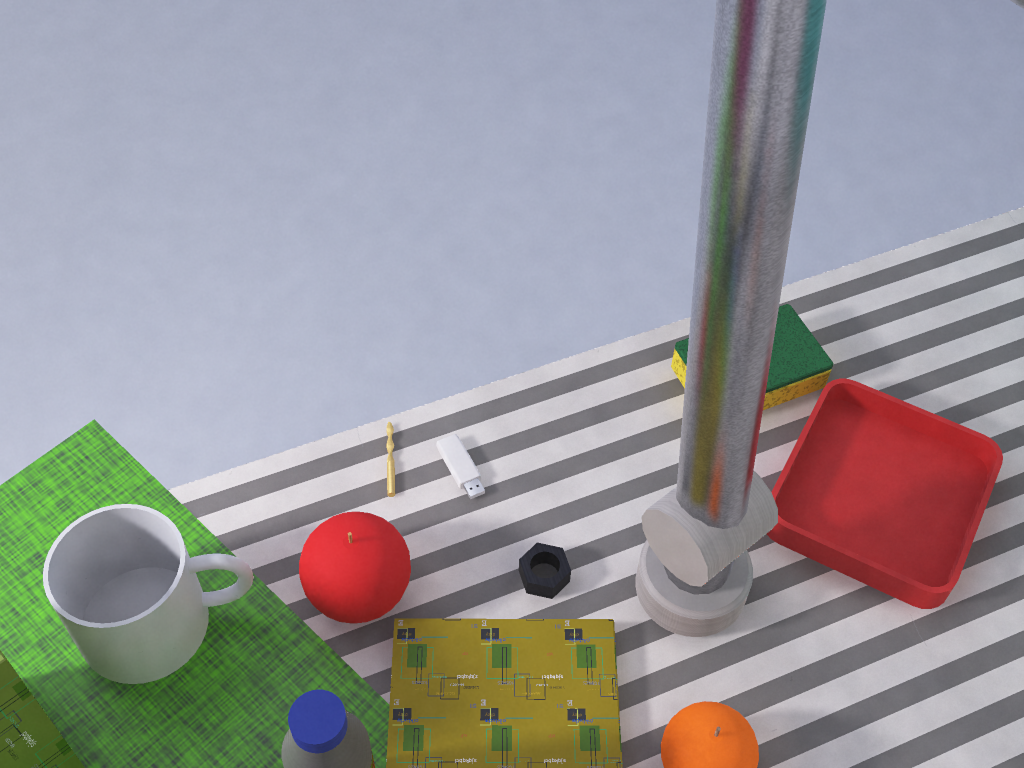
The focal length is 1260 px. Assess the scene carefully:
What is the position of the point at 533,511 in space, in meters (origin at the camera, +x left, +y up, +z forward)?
(-0.016, -0.093, 0.917)

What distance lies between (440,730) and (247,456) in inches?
51.63

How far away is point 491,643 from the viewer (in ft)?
2.757

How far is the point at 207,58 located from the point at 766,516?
215.8 cm

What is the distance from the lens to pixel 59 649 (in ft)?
2.775

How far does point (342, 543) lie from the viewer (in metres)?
0.820

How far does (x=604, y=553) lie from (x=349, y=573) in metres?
0.191

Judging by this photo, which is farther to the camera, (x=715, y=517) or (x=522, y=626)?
(x=522, y=626)

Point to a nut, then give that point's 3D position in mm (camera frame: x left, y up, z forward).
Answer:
(547, 557), at (-25, -122, 884)

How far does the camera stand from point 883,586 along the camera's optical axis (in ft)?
2.879

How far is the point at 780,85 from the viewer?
0.529 metres

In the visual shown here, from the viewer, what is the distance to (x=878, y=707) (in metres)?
0.832

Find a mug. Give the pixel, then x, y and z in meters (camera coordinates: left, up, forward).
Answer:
(125, 582), at (0.268, -0.138, 0.872)

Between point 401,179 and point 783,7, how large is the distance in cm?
198.1

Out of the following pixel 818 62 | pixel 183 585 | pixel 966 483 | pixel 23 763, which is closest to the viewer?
pixel 23 763

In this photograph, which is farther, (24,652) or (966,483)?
(966,483)

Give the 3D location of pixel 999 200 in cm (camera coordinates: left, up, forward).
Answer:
(-94.3, 35.5, 243.5)

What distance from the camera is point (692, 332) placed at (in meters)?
0.668

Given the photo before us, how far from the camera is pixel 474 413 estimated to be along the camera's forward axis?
96.8 cm
